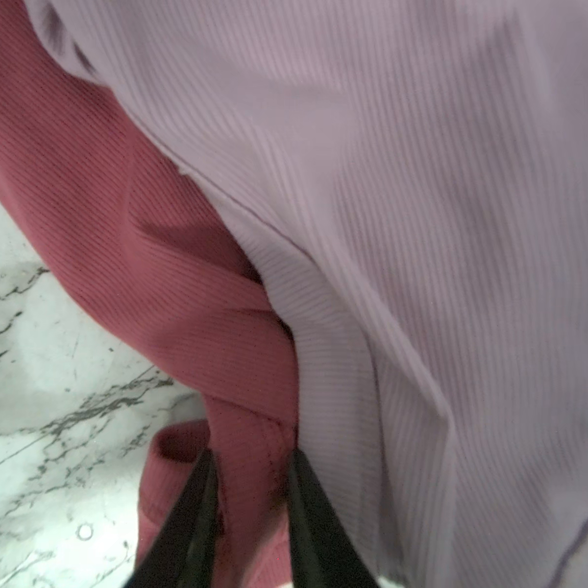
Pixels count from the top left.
Query: Straight-line distance from the fingertips of the gripper to the pale lilac-pink ribbed cloth at (460,204): at most 5 cm? (yes/no)
Result: No
Query: To reach the plain dusty-red soft fabric cloth at (104,230), does the pale lilac-pink ribbed cloth at (460,204) need to go left or right, judging by the image?
Result: Left
Query: Would 8 cm of travel straight ahead put the fingertips further forward than the plain dusty-red soft fabric cloth at (104,230)? (yes/no)
Result: Yes
